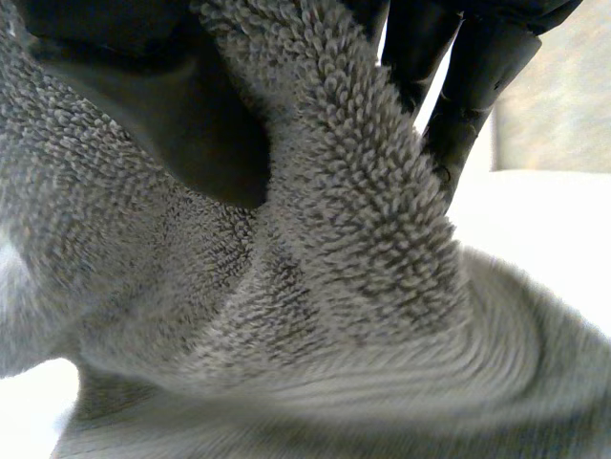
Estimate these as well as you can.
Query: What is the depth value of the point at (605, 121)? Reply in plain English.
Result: Roughly 553mm.
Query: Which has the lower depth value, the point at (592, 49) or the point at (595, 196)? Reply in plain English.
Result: The closer one is the point at (595, 196).
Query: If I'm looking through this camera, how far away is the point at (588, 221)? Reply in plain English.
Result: It's about 372mm away.
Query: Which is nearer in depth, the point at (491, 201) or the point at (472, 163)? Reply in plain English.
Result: That's the point at (491, 201).
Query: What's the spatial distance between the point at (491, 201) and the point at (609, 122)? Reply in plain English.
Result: Roughly 227mm.
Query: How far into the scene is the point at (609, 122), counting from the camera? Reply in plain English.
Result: 548mm, roughly.
